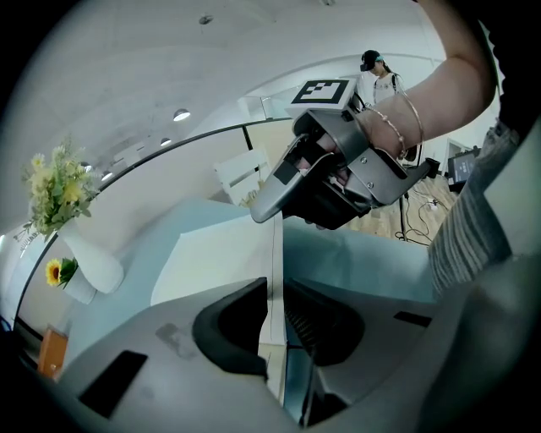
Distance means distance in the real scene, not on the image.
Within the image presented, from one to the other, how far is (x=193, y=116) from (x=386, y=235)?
545.5cm

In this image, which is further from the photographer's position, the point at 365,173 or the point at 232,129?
the point at 232,129

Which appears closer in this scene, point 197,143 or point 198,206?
point 198,206

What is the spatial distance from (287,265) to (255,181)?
624mm

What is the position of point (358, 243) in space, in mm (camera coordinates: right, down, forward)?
(119, 40, 156)

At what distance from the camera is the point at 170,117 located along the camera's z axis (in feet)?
9.021

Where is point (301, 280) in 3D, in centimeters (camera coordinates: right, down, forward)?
(2.2, 5.2, 9.5)

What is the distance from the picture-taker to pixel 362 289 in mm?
110

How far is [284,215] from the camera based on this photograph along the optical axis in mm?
147

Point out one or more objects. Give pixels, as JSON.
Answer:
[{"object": "white vase", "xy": [90, 273]}, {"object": "notebook", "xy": [222, 262]}]

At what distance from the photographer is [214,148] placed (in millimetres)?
637

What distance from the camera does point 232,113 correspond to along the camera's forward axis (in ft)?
10.913

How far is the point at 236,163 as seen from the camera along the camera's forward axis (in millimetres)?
599

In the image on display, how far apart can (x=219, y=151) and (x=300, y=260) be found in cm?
75.2

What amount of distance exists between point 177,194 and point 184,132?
455.7 centimetres

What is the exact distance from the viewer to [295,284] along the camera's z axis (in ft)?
0.289

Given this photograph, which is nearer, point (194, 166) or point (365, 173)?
point (365, 173)

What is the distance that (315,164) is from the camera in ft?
0.351
